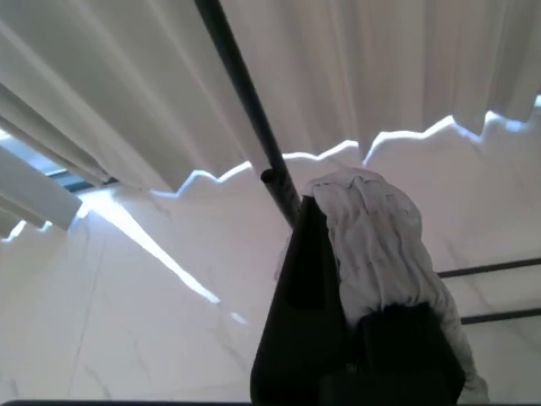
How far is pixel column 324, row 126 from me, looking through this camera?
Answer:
1.4 m from the camera.
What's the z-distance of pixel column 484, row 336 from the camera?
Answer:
That's 1.0 m.
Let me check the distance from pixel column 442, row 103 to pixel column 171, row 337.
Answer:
Looks like 1.3 m.
